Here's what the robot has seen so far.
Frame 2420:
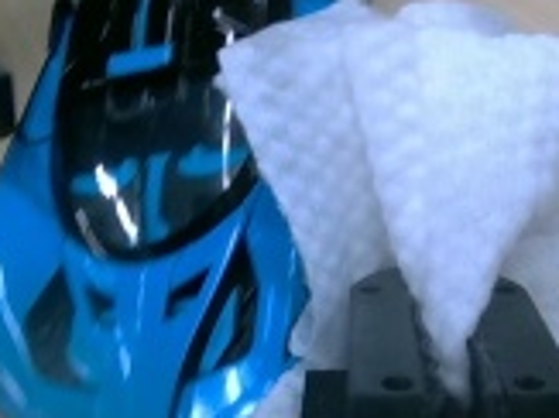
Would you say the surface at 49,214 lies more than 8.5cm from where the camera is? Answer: yes
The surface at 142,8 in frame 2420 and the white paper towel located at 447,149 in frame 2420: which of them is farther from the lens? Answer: Of the surface at 142,8 in frame 2420 and the white paper towel located at 447,149 in frame 2420, the one with the larger depth is the surface at 142,8 in frame 2420.
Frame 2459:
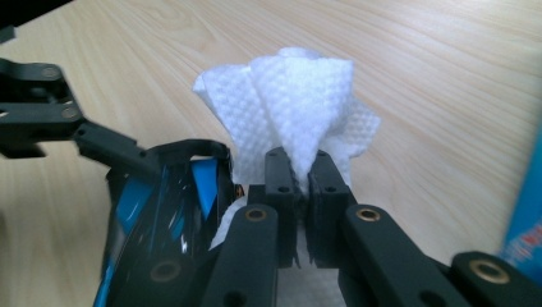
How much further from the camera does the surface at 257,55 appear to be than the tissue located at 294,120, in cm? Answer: How much farther the surface at 257,55 is than the tissue located at 294,120 from the camera: 14.2cm.
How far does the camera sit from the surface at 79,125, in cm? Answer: Relative to the camera, the surface at 79,125 sits at a depth of 12.1cm.
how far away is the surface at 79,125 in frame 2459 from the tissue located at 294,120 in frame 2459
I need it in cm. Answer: Measured in 3D, the distance from the tissue located at 294,120 in frame 2459 to the surface at 79,125 in frame 2459 is 9.5cm.
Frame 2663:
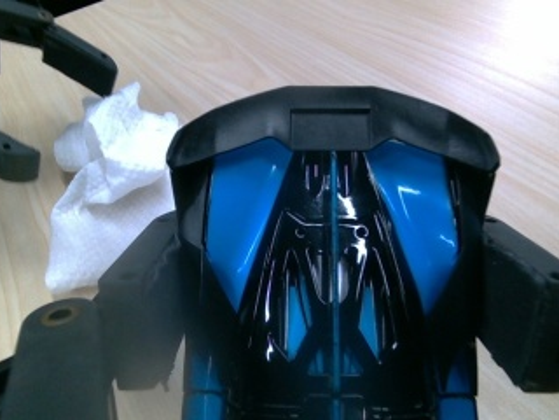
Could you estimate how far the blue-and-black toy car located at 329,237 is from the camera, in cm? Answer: The depth of the blue-and-black toy car located at 329,237 is 7.5cm.
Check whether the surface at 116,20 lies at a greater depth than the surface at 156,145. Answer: yes
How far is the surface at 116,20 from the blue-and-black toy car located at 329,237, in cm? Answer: Going straight from the surface at 116,20 to the blue-and-black toy car located at 329,237 covers 41.8cm.
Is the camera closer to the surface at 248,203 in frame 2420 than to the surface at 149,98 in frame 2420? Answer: yes
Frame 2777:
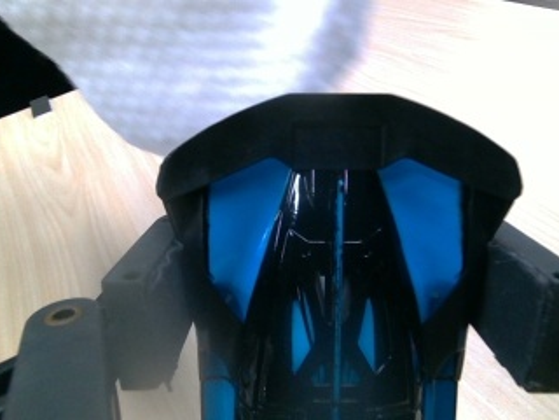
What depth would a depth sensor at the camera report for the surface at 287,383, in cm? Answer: In camera coordinates, the surface at 287,383 has a depth of 8.3cm.
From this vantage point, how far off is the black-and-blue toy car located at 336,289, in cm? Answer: The distance from the camera to the black-and-blue toy car located at 336,289 comes out to 8.0cm.
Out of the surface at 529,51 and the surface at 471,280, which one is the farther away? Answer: Comparing the surface at 471,280 and the surface at 529,51, the more distant object is the surface at 529,51.
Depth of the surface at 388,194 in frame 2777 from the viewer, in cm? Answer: The distance between the lens and the surface at 388,194 in frame 2777 is 7.5cm.
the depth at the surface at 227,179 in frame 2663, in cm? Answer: From where the picture was taken, the surface at 227,179 in frame 2663 is about 7.6cm away.
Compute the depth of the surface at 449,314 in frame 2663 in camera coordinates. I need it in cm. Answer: Seen from the camera, the surface at 449,314 in frame 2663 lies at a depth of 7.4cm.
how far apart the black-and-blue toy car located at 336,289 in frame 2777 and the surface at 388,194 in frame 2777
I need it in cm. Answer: A straight line from the black-and-blue toy car located at 336,289 in frame 2777 to the surface at 388,194 in frame 2777 would be 2.2cm long.
